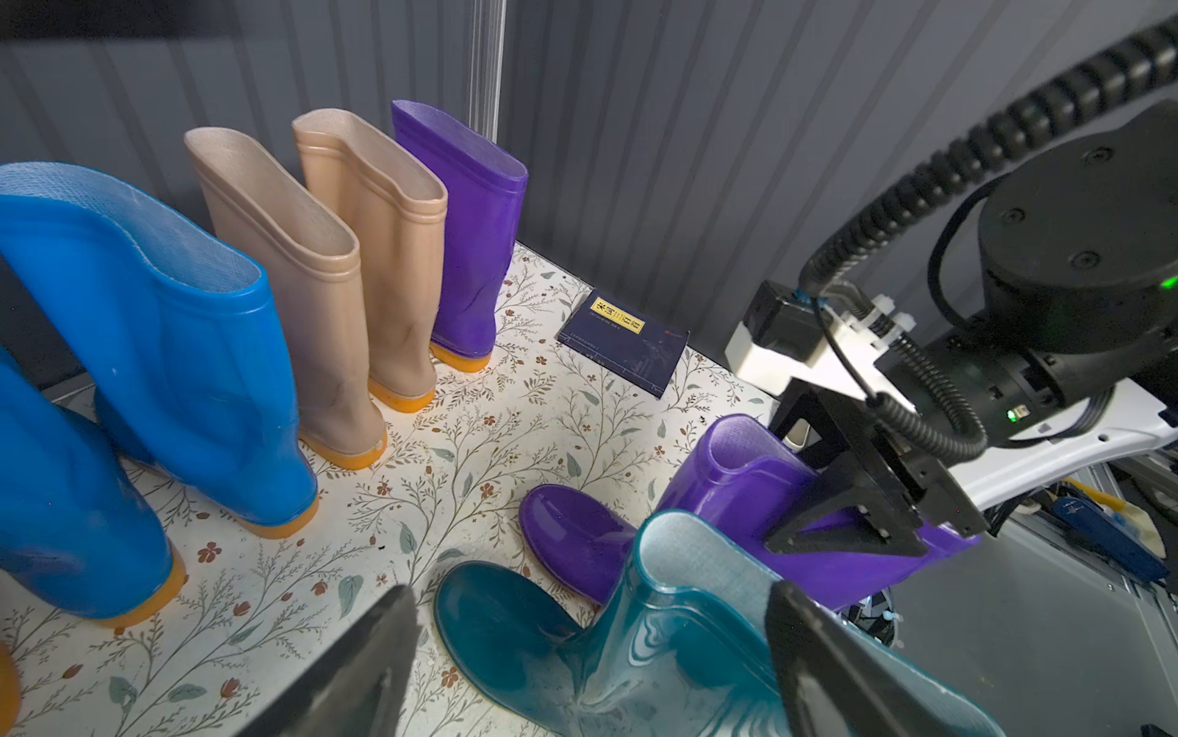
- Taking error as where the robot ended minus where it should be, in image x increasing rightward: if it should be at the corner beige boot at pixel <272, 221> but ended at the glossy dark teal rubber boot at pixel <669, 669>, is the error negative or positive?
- Positive.
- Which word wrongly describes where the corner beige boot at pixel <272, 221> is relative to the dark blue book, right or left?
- Right.
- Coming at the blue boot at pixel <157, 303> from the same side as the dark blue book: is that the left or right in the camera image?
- Right.
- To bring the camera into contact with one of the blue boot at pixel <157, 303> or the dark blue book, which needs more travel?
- The dark blue book.
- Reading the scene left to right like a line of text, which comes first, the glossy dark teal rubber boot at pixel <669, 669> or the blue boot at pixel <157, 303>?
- The blue boot.
